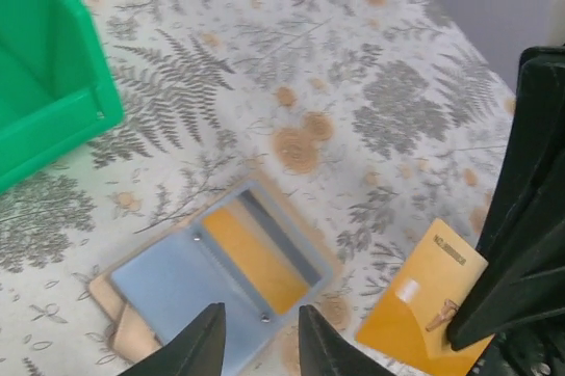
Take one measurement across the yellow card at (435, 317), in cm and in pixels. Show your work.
Actual span: about 5.3 cm
Edge pixels: (406, 362), (478, 254)
Span in pixels = sqrt((478 - 406)^2 + (362 - 254)^2) = 130 px
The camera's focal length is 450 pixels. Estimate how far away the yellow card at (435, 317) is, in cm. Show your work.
Distance from the camera = focal length * actual span / span in pixels = 450 * 5.3 / 130 = 18.3 cm
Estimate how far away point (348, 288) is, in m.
0.354
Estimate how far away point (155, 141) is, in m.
0.327
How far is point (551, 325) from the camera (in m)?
0.425
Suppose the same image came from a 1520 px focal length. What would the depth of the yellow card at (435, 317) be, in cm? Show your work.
Distance from the camera = focal length * actual span / span in pixels = 1520 * 5.3 / 130 = 62.0 cm
